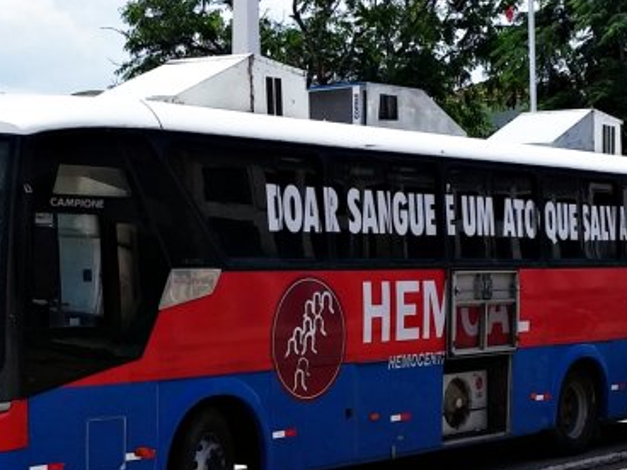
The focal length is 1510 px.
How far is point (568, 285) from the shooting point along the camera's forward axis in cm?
1627

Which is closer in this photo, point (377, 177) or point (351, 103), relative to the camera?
point (377, 177)

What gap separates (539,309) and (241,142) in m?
5.03

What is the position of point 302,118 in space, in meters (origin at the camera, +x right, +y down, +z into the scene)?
(-0.10, -1.06, 13.72)

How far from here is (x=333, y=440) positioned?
12.7 meters

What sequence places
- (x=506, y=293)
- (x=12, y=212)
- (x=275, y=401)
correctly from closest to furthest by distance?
1. (x=12, y=212)
2. (x=275, y=401)
3. (x=506, y=293)

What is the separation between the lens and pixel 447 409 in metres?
14.5

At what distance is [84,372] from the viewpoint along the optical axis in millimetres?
10141

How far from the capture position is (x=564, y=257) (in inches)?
638

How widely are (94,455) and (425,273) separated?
4674 mm

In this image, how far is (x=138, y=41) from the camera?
38.7 metres

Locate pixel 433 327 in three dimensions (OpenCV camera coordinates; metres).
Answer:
(1.11, 0.86, 14.14)

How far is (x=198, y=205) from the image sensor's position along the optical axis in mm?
11299

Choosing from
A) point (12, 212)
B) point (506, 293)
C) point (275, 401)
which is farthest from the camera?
point (506, 293)

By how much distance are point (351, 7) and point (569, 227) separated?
22.1 meters

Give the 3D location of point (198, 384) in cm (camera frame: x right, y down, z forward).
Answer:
(-85, 110, 1115)

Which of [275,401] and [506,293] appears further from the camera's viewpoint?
[506,293]

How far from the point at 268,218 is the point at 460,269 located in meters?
3.04

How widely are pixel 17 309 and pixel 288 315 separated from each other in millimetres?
3035

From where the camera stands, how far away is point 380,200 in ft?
44.2

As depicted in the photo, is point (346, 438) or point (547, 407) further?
point (547, 407)

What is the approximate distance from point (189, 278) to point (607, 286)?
725 cm

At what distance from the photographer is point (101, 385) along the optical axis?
10.3 metres
